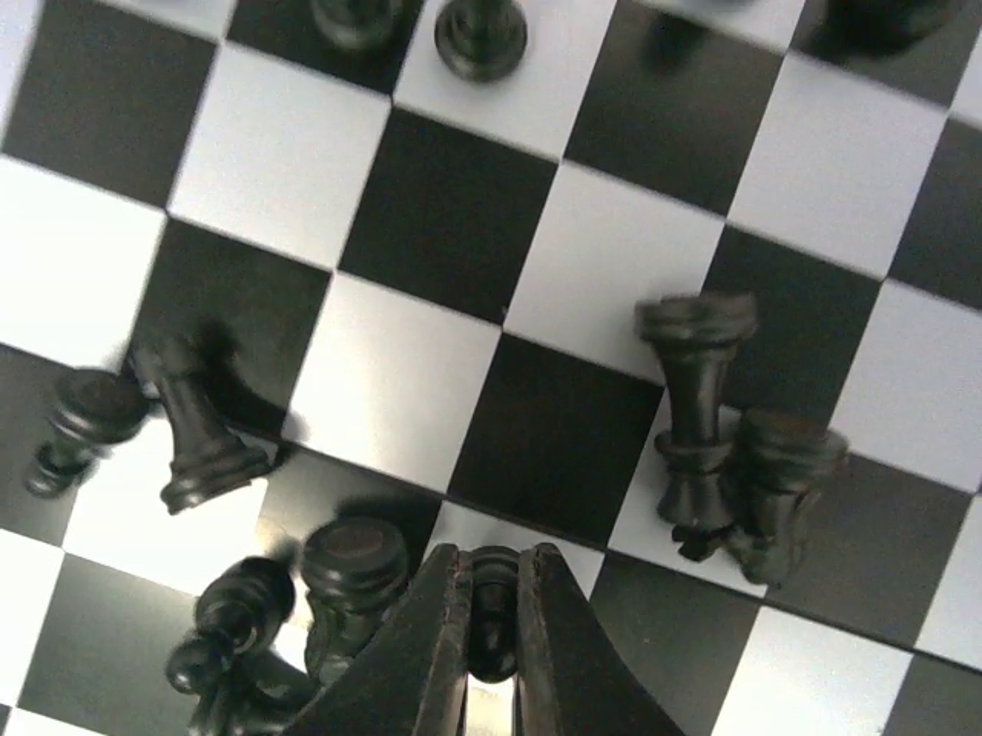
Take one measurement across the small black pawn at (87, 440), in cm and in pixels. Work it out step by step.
True span ≈ 2.2 cm
Edges: (71, 487), (111, 372)
Apparent span = sqrt((111 - 71)^2 + (487 - 372)^2) = 122 px
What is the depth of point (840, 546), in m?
0.11
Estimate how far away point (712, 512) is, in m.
0.10
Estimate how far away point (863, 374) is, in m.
0.11
